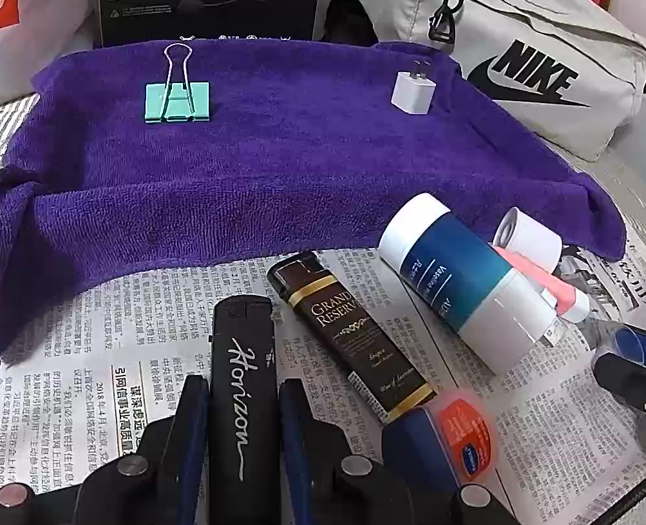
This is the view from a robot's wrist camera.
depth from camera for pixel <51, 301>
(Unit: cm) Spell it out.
twelve centimetres
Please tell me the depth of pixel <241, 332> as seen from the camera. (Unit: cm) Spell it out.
twelve centimetres
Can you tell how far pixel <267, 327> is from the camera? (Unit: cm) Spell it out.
thirteen centimetres
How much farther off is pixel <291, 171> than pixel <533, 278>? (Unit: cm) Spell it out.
three centimetres
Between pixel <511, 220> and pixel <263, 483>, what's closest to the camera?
pixel <263, 483>
